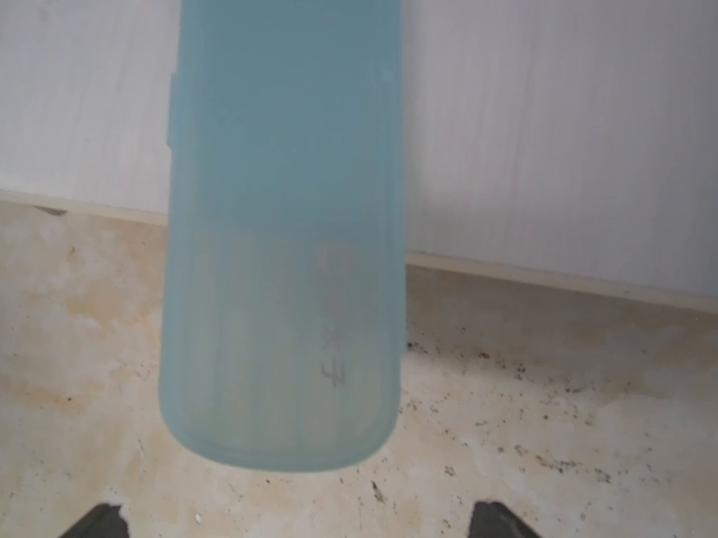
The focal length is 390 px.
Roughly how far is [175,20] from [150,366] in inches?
6.12

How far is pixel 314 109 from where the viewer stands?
13.3 centimetres

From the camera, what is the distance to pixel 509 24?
141 mm

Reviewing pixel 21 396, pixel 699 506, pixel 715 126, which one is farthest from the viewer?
pixel 21 396

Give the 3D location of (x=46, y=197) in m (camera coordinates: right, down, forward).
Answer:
(-0.132, -0.028, 0.145)

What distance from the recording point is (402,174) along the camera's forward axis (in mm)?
135

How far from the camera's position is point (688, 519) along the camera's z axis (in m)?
0.173

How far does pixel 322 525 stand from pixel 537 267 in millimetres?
142

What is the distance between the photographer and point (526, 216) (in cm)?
13.1

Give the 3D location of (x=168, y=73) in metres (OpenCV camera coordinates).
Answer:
(-0.077, -0.073, 0.148)

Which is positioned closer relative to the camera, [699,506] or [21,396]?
[699,506]

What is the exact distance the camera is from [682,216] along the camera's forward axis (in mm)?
128

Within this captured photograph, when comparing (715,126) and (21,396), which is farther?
(21,396)

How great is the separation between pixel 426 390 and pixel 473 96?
0.116 m

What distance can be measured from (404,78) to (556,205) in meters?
0.063

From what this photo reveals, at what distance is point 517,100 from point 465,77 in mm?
18

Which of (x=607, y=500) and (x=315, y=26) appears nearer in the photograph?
(x=315, y=26)

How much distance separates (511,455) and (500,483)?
0.012m

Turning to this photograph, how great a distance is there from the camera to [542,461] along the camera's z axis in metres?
0.178

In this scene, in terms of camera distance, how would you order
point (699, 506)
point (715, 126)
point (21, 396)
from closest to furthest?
1. point (715, 126)
2. point (699, 506)
3. point (21, 396)

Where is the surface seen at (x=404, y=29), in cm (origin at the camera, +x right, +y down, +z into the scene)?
(1.5, -7.8, 14.4)

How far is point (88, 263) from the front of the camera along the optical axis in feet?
0.674

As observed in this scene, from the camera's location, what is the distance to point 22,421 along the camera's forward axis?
19.2cm
